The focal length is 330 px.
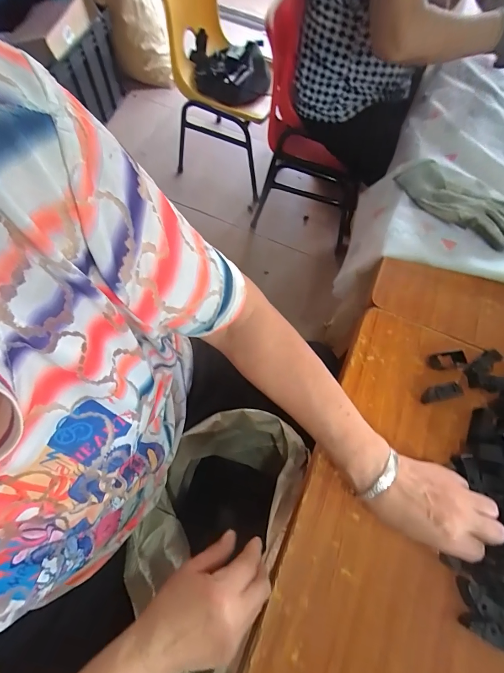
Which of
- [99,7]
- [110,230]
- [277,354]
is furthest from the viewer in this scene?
[99,7]

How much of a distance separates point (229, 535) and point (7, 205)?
1.196 ft

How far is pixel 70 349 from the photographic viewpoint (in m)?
0.215

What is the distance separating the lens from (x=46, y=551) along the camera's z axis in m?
0.257

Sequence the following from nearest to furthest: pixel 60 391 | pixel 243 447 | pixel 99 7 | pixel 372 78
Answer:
pixel 60 391
pixel 243 447
pixel 372 78
pixel 99 7

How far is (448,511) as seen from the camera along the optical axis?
1.032 ft

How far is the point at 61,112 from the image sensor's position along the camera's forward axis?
0.166m

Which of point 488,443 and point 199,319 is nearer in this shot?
point 199,319

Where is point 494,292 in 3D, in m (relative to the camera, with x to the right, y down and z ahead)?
(0.375, -0.068, 0.511)

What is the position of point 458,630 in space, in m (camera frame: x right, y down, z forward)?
(0.218, 0.309, 0.347)

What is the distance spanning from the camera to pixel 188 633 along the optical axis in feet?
0.940

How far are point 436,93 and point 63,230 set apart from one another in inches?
34.26

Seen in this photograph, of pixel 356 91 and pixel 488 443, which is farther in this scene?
pixel 356 91

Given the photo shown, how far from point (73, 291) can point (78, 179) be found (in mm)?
69

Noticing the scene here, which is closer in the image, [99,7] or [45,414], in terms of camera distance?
[45,414]

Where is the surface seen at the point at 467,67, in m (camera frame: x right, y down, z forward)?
(0.451, -0.562, 0.690)

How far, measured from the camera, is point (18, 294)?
181 millimetres

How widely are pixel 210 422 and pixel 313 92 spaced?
0.829 meters

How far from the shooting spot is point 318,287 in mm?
1271

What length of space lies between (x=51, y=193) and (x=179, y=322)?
14.1cm

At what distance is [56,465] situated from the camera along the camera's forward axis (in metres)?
0.250

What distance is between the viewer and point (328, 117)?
0.840 metres

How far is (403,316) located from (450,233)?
0.594 ft
